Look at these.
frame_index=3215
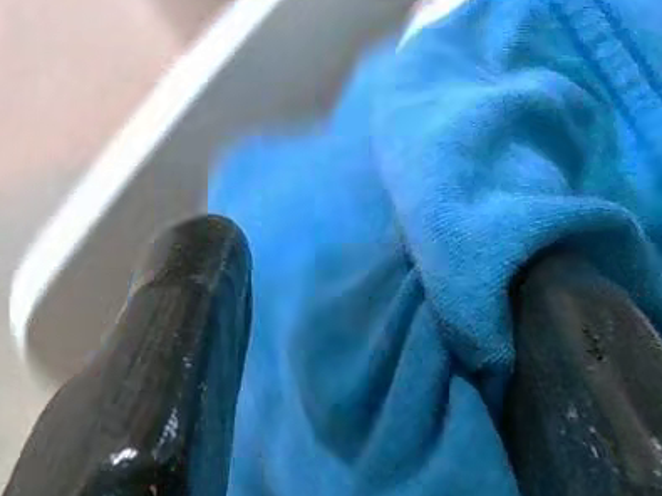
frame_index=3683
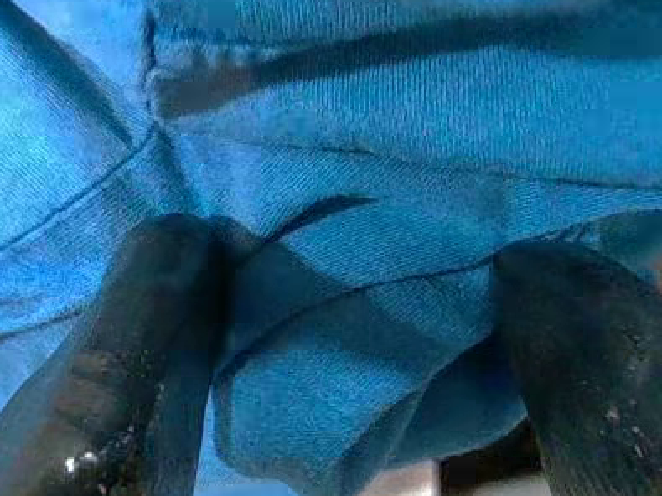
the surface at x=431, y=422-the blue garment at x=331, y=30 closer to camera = blue garment at x=331, y=30
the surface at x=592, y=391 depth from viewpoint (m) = 0.071
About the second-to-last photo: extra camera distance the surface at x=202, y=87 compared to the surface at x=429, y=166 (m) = 0.192
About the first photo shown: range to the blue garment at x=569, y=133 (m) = 0.103
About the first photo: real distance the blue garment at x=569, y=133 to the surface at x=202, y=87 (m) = 0.211
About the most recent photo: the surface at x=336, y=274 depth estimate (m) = 0.096
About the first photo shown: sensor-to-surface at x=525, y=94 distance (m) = 0.100
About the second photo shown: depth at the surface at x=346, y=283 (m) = 0.096
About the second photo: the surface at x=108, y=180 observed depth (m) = 0.097
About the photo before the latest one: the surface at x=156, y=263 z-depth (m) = 0.081
